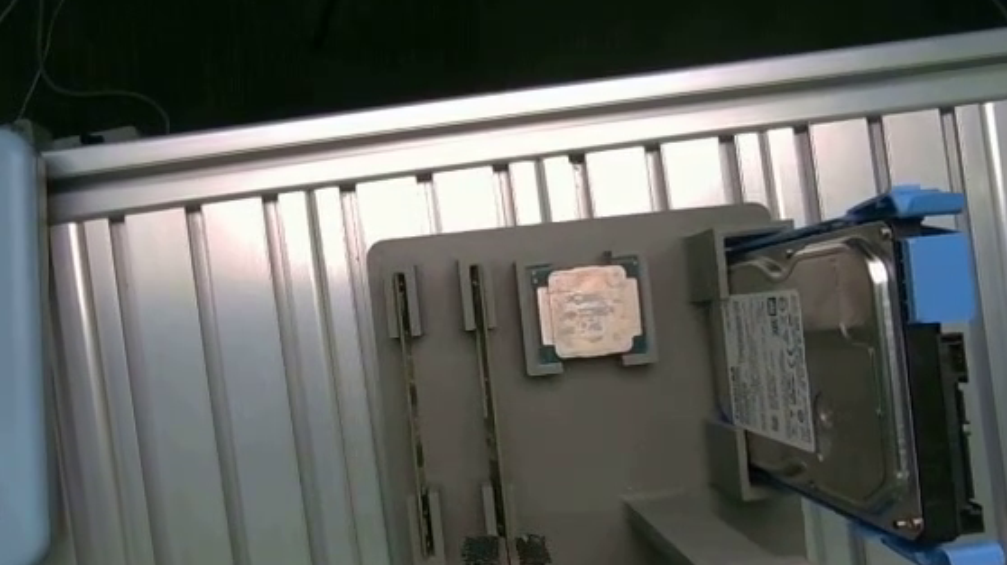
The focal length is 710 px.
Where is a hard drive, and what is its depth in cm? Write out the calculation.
Location: (845, 381)
Opposite edges: (837, 226), (860, 521)
Size in the image = √((860 - 837)² + (521 - 226)²) = 296 px
True size ≈ 10.2 cm
Depth = focal length × true size / size in the image = 710 × 10.2 / 296 = 24.5 cm
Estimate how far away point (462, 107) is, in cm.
36.7
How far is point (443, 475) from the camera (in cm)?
35.6
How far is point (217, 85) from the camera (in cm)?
118.3
